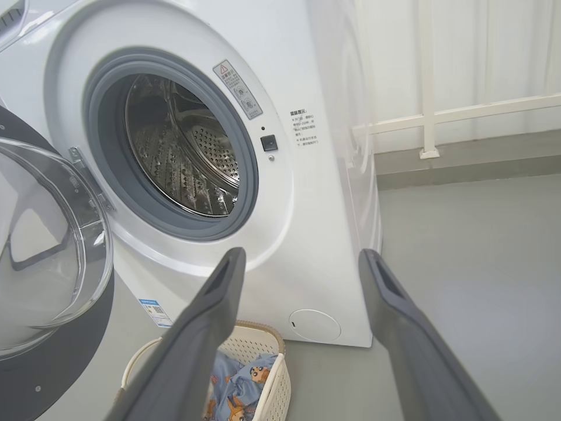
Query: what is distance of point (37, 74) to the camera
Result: around 48.9 cm
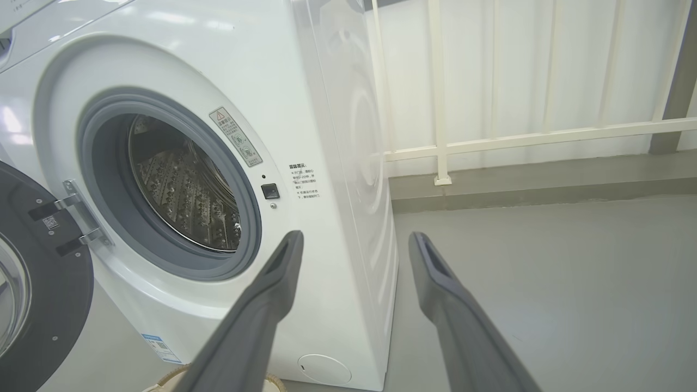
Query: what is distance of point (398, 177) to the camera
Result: around 134.8 cm
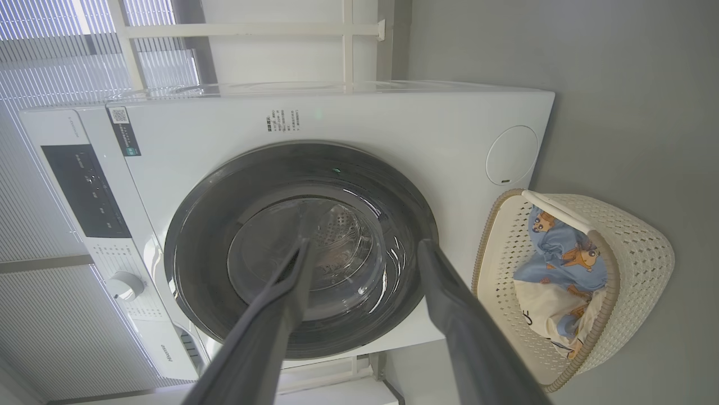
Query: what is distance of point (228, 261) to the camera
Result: around 48.8 cm
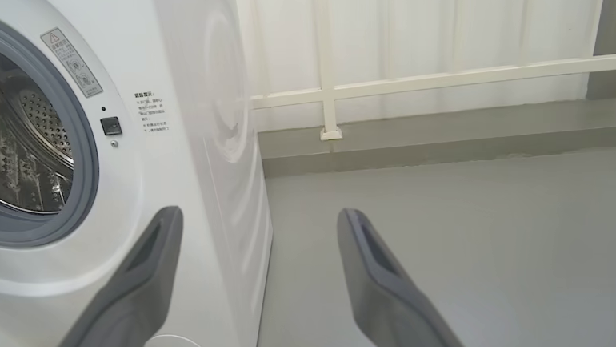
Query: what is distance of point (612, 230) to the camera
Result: around 93.0 cm
